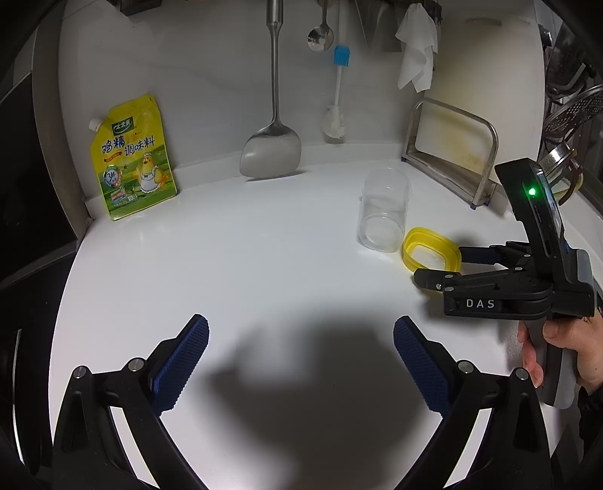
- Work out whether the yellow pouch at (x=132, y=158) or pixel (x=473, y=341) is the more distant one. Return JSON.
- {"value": "yellow pouch at (x=132, y=158)"}
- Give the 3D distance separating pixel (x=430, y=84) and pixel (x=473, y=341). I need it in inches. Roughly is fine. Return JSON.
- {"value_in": 16}
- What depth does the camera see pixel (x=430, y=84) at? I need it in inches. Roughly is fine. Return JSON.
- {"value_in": 11}
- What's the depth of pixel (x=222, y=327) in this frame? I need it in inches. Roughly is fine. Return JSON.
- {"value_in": 7}
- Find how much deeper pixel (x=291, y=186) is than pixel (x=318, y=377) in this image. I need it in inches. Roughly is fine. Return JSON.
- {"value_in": 8}
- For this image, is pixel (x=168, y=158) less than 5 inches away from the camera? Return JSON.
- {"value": false}
